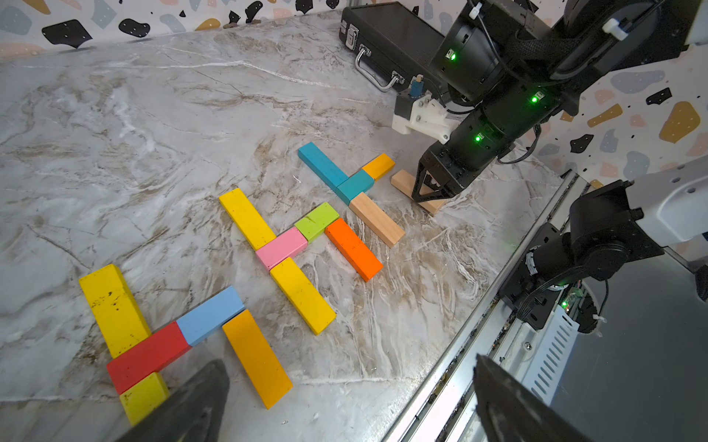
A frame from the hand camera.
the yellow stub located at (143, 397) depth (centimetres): 21.9
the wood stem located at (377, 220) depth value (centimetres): 36.8
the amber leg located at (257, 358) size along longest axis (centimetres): 8.9
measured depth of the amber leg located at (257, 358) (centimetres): 25.2
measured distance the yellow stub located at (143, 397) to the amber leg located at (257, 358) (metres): 0.096
